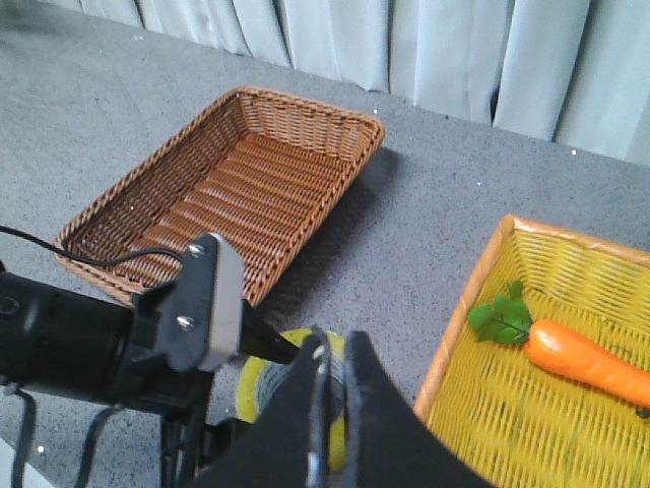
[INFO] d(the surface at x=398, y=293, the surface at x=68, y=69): 74.3 centimeters
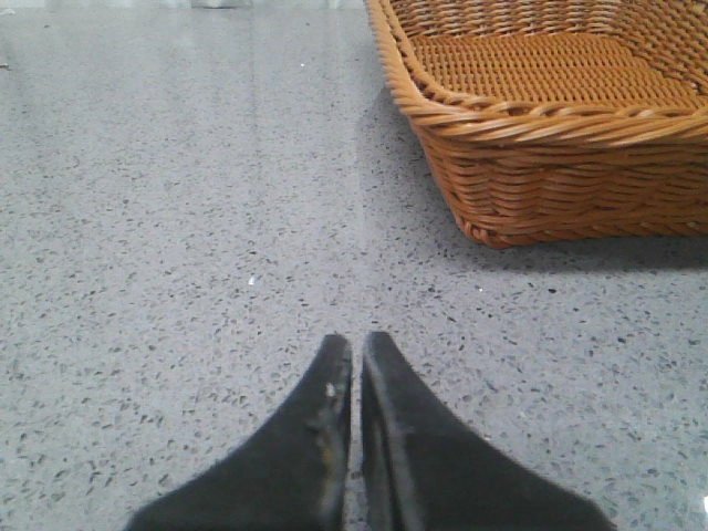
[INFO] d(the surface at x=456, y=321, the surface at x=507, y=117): 7.1 centimeters
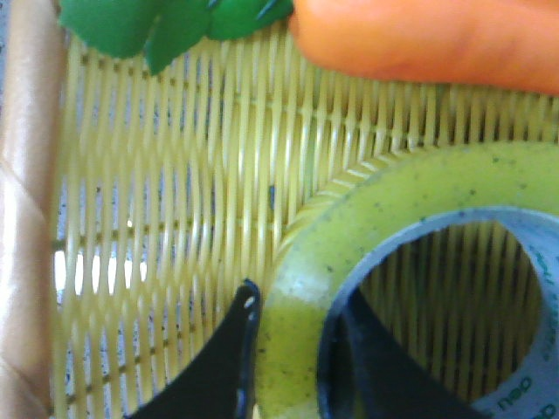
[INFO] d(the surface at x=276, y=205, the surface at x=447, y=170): 7.8 centimeters
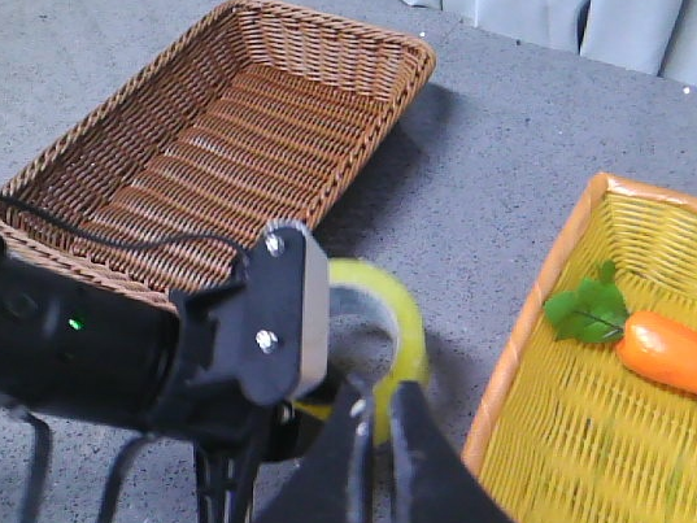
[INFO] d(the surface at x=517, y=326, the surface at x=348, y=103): 31.0 centimeters
